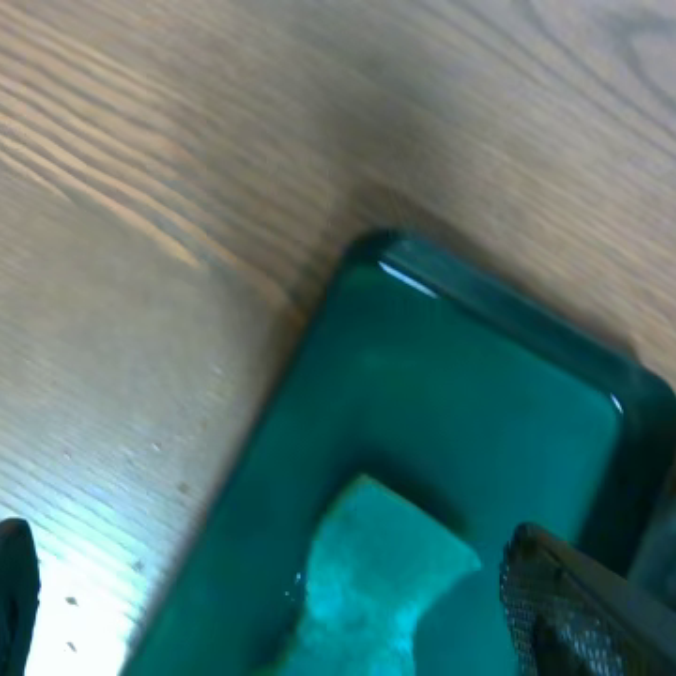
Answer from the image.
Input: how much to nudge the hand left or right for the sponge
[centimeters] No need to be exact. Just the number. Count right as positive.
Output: 5
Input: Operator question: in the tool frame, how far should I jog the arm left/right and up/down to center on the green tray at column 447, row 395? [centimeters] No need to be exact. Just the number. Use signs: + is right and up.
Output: (9, -9)
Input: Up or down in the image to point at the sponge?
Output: down
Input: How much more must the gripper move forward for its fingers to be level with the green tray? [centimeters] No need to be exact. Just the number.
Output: 20
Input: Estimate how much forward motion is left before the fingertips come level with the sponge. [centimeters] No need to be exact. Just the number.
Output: 13
